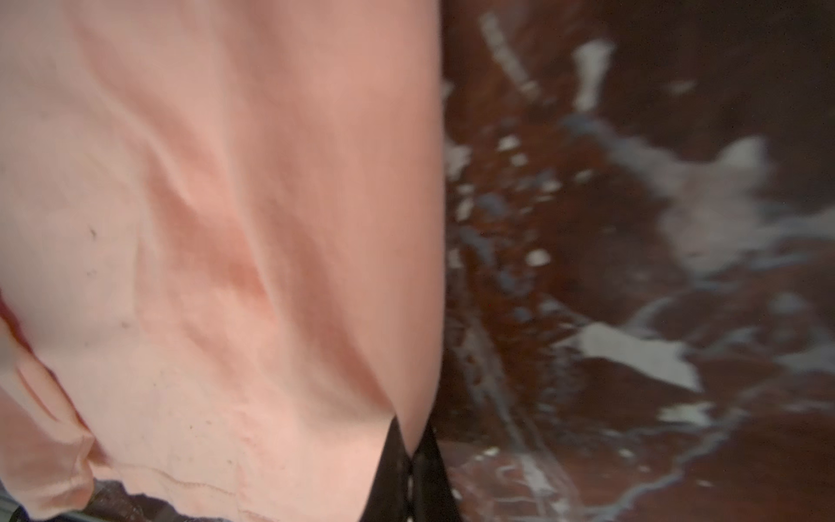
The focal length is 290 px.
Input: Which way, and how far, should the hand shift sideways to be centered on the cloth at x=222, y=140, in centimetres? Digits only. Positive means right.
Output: -4.4
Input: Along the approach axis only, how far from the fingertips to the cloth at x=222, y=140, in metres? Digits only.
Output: 0.015
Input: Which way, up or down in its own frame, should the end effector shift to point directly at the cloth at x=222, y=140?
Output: up
